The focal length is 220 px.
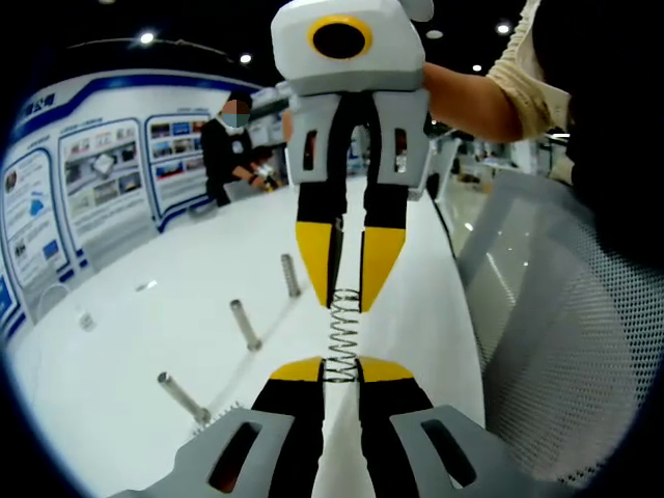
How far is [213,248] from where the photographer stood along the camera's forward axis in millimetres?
515

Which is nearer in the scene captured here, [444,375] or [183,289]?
[444,375]

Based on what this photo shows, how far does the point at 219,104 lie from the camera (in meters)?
2.07

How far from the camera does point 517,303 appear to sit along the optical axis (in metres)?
0.19

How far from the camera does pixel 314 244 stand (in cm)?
11.6

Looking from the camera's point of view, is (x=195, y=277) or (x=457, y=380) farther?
(x=195, y=277)

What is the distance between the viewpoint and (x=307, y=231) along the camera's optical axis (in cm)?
11.5

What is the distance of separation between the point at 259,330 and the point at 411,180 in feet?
0.71

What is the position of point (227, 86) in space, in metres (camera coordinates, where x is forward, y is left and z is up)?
(2.087, 1.475, 2.298)

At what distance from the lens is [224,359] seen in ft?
0.62

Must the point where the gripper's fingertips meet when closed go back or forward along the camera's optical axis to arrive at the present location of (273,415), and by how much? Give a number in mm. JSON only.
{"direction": "back", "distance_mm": 62}

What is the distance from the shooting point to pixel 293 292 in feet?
0.92

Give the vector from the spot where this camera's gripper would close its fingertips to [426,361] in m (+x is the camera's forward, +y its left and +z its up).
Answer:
(0.051, -0.077, -0.036)

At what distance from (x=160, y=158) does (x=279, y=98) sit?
149.6cm

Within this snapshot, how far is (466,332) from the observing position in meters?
0.18

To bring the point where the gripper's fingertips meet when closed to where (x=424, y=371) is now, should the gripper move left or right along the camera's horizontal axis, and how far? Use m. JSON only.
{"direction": "right", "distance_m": 0.072}

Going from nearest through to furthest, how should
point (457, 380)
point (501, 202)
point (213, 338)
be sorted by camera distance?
point (457, 380) < point (213, 338) < point (501, 202)

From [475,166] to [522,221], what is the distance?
15.570 feet

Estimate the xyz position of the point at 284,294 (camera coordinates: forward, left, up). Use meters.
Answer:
(0.293, 0.069, -0.054)

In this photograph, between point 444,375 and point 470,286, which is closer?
point 444,375

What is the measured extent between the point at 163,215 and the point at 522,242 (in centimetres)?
249.8

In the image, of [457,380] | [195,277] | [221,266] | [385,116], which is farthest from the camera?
[221,266]

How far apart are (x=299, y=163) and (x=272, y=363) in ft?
0.57

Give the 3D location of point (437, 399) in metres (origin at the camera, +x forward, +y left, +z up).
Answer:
(0.130, -0.079, -0.112)

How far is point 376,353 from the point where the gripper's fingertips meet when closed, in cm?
8.4

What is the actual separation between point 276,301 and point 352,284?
0.341 feet

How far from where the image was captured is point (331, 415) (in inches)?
5.24
